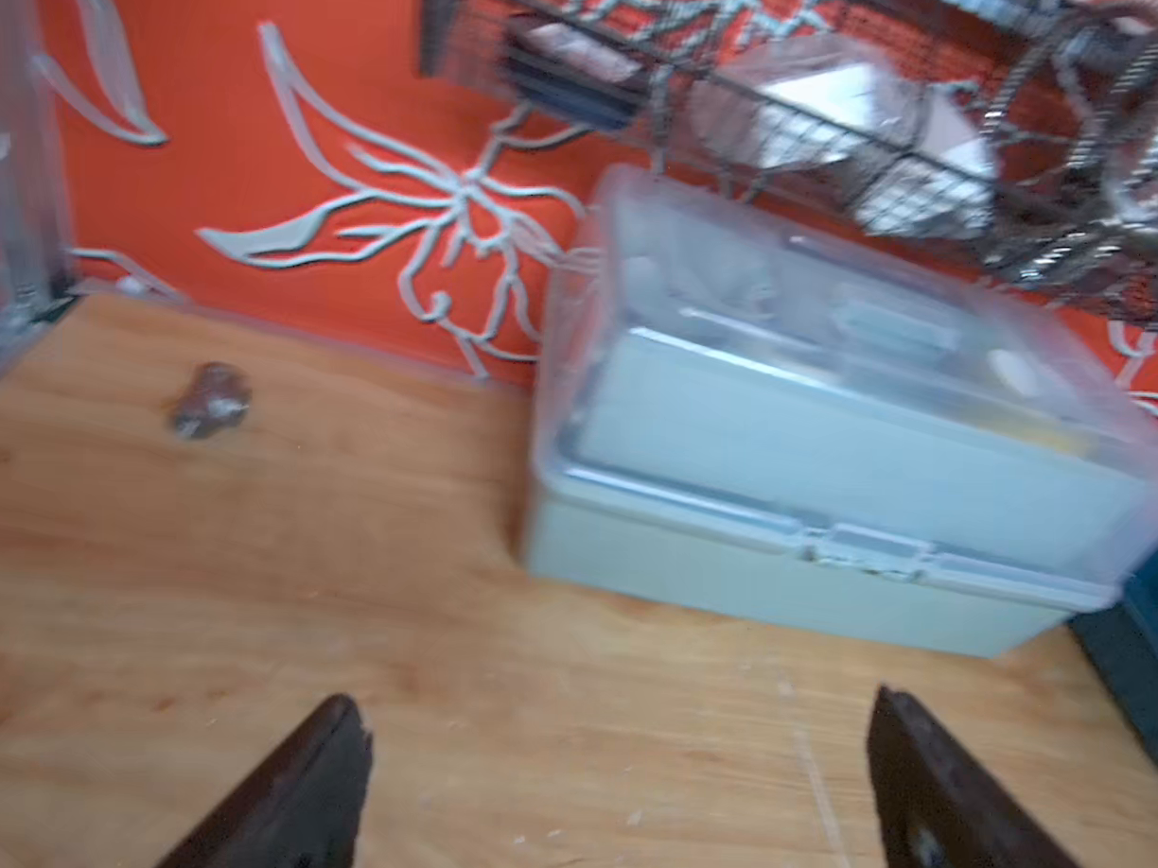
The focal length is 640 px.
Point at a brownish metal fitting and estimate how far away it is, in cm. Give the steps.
Position in the image: (211, 400)
Edges: (189, 439), (237, 368)
Span in the image = √((237 - 189)² + (439 - 368)²) = 86 px
True span ≈ 5.9 cm
Distance = focal length × true span / span in the image = 640 × 5.9 / 86 = 43.9 cm
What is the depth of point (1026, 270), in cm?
35.8
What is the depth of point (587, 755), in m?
0.360
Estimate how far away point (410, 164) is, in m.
0.468
